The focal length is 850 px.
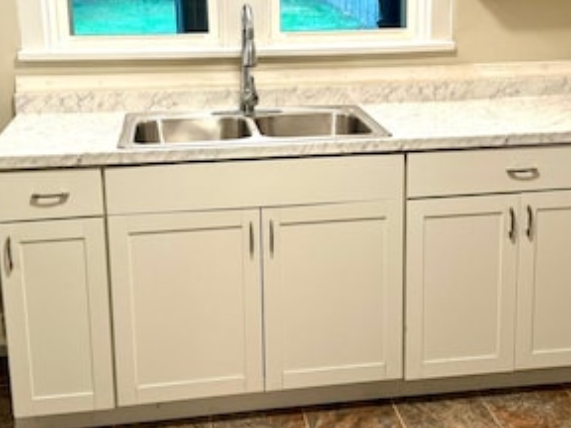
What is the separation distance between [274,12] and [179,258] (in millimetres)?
983

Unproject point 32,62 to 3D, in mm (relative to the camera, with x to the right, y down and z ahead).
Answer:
(-841, -508, 2857)

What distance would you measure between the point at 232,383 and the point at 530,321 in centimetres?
96

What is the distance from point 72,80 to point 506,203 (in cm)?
149

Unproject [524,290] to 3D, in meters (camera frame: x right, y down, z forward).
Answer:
(0.76, 0.24, 2.69)

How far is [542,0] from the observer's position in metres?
3.01

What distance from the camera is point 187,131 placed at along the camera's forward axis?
9.51 feet

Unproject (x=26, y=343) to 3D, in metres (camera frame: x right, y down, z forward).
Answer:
(-0.74, 0.37, 2.54)

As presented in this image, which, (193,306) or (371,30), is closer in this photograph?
(193,306)

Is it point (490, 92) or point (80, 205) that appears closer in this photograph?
point (80, 205)

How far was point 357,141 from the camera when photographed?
247 cm

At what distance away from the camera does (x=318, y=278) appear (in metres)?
2.59

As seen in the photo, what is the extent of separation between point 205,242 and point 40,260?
1.52 feet

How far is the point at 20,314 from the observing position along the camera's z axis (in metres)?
2.51

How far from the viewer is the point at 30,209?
2.42 m

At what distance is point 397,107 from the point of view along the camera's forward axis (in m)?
2.95

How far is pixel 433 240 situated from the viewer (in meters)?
2.60

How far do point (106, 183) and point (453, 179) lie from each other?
3.33 ft

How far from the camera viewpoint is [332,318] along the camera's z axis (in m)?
2.64

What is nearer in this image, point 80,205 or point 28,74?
point 80,205

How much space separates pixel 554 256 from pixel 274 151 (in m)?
0.96
